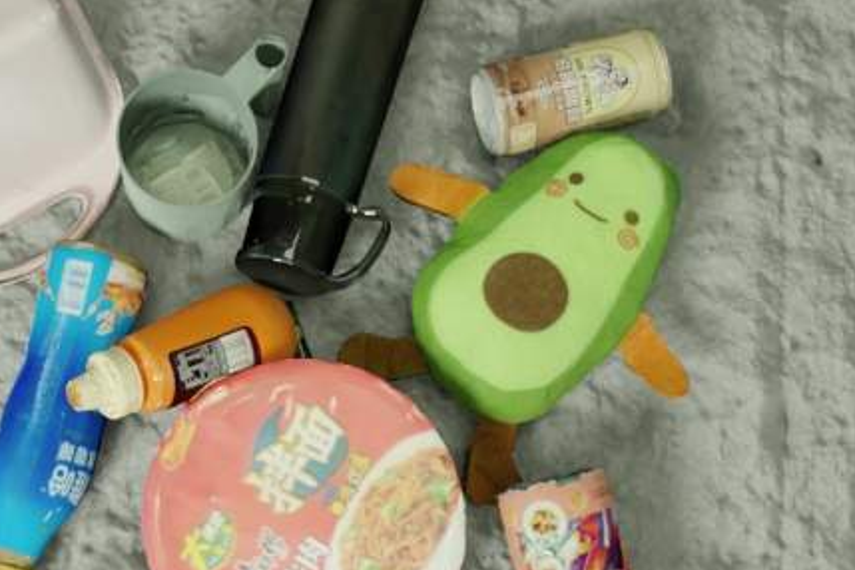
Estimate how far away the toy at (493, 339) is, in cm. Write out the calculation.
Endpoints: (622, 134), (472, 500)
True size ≈ 24.4 cm
Size in pixels = √((622 − 472)² + (500 − 134)²) = 396 px
Focal length ≈ 1830 px
Distance = focal length × true size ÷ size in pixels = 1830 × 24.4 ÷ 396 = 112.8 cm
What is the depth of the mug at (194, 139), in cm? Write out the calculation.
Endpoints: (257, 40), (196, 242)
True size ≈ 12.9 cm
Size in pixels = √((257 − 196)² + (242 − 40)²) = 211 px
Distance = focal length × true size ÷ size in pixels = 1830 × 12.9 ÷ 211 = 111.9 cm
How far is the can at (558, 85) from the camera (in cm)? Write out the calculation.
Endpoints: (473, 116), (671, 68)
True size ≈ 12.8 cm
Size in pixels = √((671 − 473)² + (116 − 68)²) = 204 px
Distance = focal length × true size ÷ size in pixels = 1830 × 12.8 ÷ 204 = 114.8 cm
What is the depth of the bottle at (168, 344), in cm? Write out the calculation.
Endpoints: (68, 401), (290, 308)
True size ≈ 14.5 cm
Size in pixels = √((290 − 68)² + (401 − 308)²) = 241 px
Distance = focal length × true size ÷ size in pixels = 1830 × 14.5 ÷ 241 = 110.1 cm
